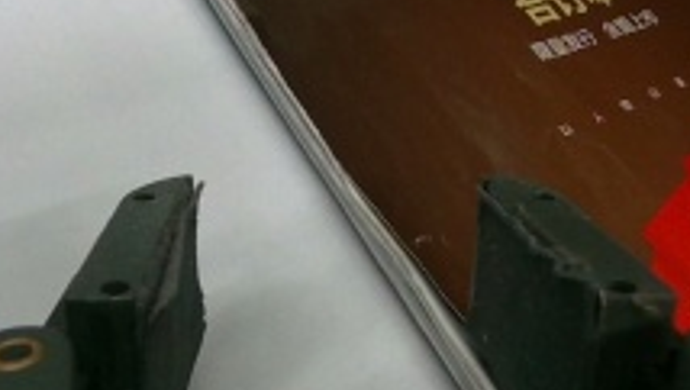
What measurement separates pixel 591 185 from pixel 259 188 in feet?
0.270

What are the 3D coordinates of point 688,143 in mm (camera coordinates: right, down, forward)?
(92, -14, 196)

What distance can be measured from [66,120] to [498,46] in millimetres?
112

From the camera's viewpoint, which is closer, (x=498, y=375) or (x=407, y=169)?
(x=498, y=375)

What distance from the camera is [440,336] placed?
136mm

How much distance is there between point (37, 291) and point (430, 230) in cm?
7.7

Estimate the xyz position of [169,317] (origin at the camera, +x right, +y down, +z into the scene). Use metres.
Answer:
(-0.020, 0.014, 0.079)

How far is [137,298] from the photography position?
0.225 ft

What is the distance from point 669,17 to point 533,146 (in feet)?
0.293

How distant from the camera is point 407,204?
0.484 feet

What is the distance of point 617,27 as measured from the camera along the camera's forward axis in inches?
8.40

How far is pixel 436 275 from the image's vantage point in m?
0.140

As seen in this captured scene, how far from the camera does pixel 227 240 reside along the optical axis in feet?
0.447

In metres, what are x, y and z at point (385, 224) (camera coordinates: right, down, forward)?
(0.008, 0.006, 0.142)

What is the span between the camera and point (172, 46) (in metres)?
0.157

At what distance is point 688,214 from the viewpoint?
0.181 metres

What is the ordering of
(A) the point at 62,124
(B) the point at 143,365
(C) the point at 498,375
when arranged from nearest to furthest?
(B) the point at 143,365 → (C) the point at 498,375 → (A) the point at 62,124

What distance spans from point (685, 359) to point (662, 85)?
6.10 inches

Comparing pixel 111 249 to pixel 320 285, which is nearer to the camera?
pixel 111 249

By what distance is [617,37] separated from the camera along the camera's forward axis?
211mm

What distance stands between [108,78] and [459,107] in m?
0.082

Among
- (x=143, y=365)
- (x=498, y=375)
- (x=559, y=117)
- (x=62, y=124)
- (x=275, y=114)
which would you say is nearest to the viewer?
(x=143, y=365)

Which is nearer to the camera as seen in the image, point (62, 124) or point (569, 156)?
point (62, 124)
